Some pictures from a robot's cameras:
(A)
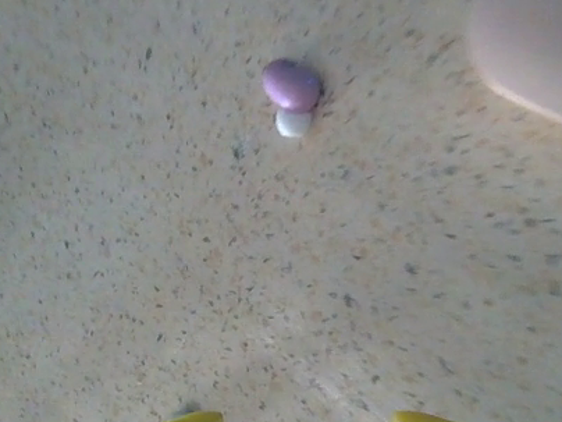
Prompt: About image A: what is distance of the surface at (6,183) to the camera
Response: Approx. 301 mm.

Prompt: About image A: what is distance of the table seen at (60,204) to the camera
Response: Approx. 278 mm.

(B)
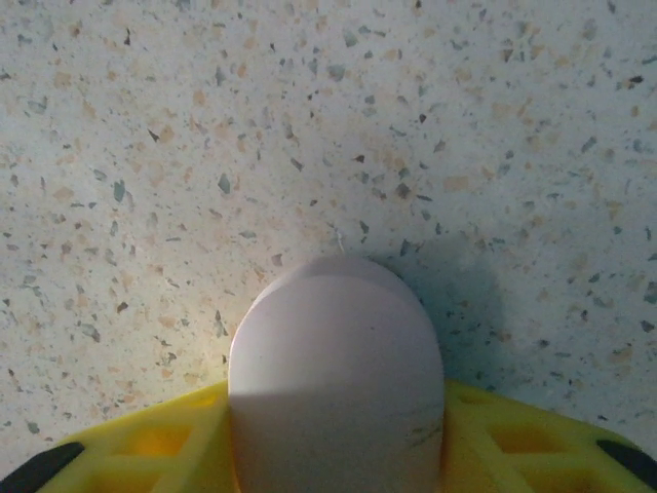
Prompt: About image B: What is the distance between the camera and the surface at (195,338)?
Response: Approx. 101 mm.

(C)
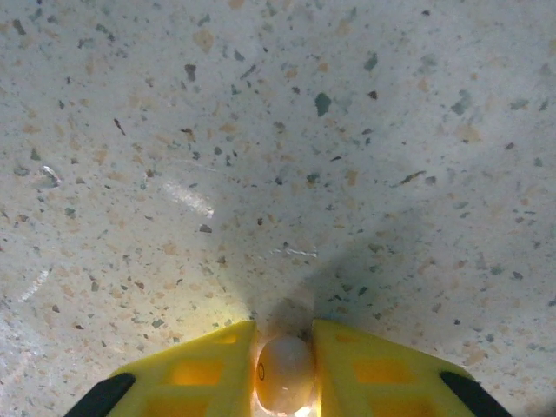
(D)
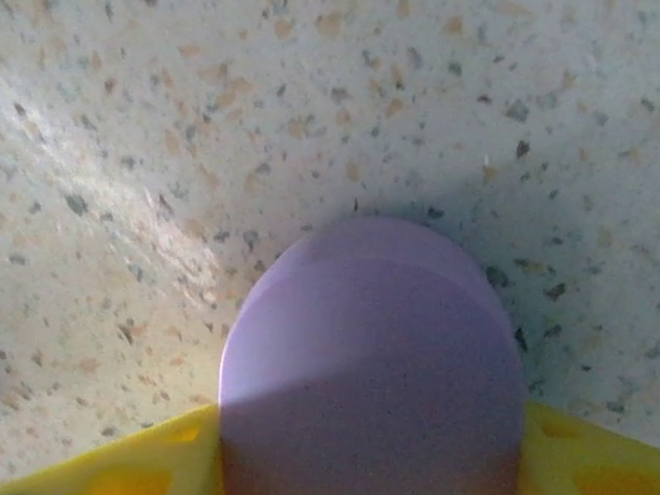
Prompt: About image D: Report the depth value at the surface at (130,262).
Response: Approx. 101 mm.

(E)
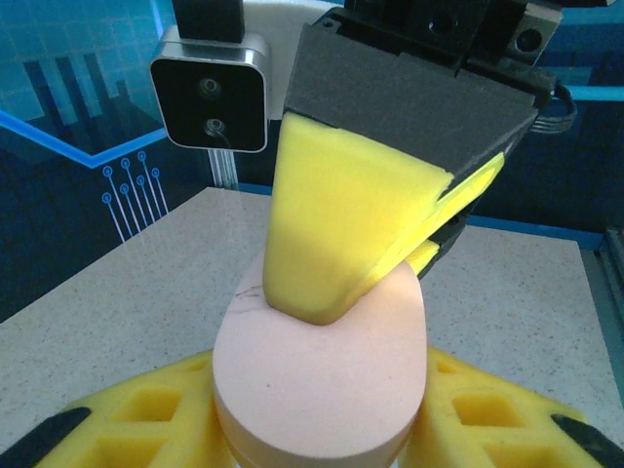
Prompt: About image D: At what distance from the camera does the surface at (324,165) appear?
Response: Approx. 91 mm.

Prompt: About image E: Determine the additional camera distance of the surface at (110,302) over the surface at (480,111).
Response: Approx. 446 mm.

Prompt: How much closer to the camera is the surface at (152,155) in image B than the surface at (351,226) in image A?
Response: 100 mm.

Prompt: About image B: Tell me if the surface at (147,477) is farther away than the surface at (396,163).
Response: Nope.

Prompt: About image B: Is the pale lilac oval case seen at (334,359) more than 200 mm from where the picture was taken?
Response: Nope.

